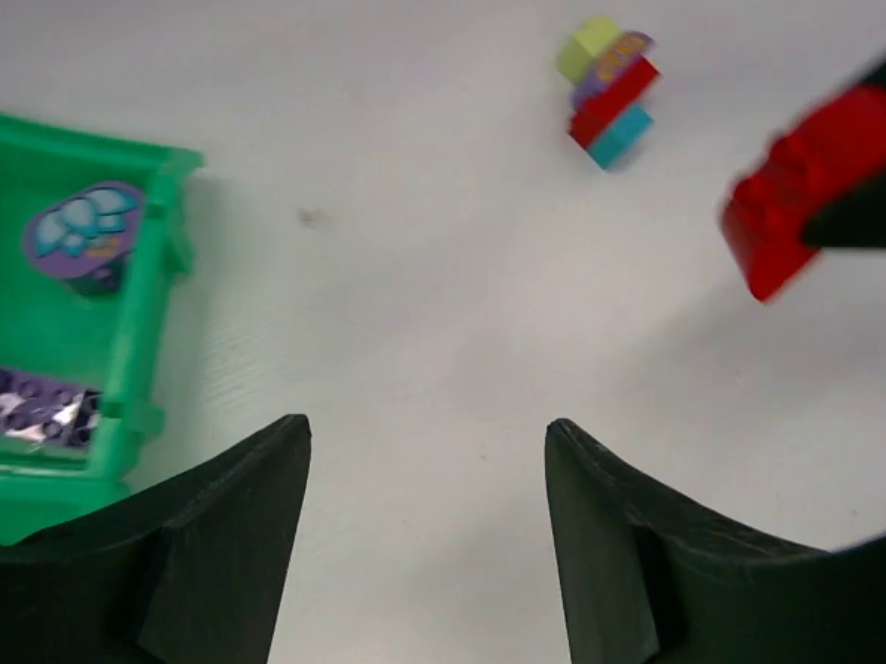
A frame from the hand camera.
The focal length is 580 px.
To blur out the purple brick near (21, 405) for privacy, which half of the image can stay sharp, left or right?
right
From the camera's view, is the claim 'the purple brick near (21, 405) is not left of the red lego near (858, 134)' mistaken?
yes
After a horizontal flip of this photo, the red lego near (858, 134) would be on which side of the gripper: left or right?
left
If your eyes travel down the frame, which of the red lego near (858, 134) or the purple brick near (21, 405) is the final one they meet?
the purple brick
